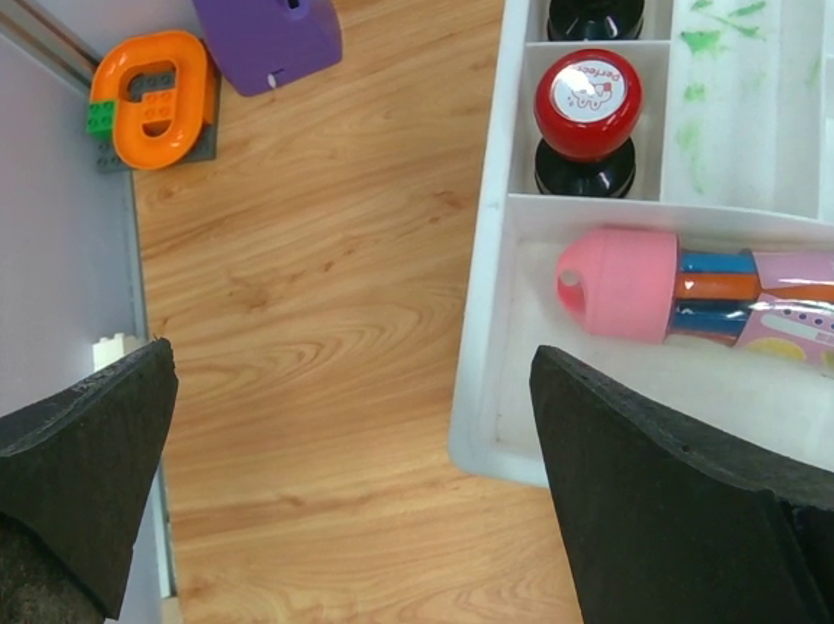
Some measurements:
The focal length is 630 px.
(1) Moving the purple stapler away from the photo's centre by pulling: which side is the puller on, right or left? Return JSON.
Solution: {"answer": "left"}
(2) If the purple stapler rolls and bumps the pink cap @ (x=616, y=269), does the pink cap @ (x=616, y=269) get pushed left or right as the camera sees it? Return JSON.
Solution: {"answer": "right"}
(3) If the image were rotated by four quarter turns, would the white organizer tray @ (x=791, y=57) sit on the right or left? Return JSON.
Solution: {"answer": "right"}
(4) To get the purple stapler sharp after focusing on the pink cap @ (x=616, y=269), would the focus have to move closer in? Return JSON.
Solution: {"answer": "no"}
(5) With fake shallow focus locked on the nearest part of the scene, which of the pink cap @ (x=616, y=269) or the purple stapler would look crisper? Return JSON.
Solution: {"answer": "the pink cap"}
